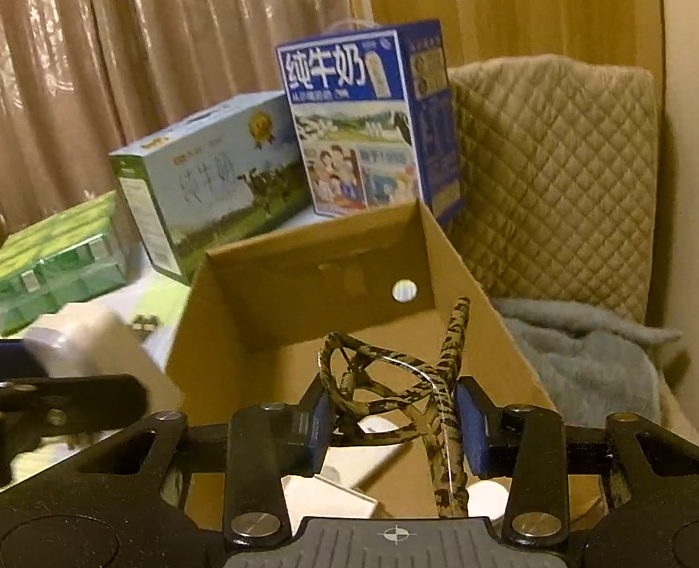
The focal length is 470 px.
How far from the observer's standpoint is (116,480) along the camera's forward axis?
0.214ft

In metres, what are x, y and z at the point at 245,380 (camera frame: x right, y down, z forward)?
(-0.105, 0.096, 0.468)

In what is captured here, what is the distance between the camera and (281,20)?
4.378 ft

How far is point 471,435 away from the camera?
0.106m

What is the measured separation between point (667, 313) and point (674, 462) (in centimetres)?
96.3

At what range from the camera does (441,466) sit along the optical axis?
0.114 meters

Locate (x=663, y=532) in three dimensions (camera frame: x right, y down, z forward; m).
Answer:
(0.041, 0.034, 0.048)

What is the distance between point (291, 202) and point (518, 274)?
0.398 meters

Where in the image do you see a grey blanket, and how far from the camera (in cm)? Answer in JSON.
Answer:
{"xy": [582, 361], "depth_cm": 67.7}

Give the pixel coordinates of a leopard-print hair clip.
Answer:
[397, 386]

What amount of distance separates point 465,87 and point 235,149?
353 millimetres

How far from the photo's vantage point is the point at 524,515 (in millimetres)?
59

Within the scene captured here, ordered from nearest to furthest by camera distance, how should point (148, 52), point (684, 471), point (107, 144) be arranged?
point (684, 471), point (148, 52), point (107, 144)

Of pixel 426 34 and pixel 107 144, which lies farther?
pixel 107 144

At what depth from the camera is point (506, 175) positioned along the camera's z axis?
698mm

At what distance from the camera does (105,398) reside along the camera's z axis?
0.138 m

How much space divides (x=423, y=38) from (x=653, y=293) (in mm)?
727

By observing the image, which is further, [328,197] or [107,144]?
[107,144]

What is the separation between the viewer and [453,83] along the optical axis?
653 mm
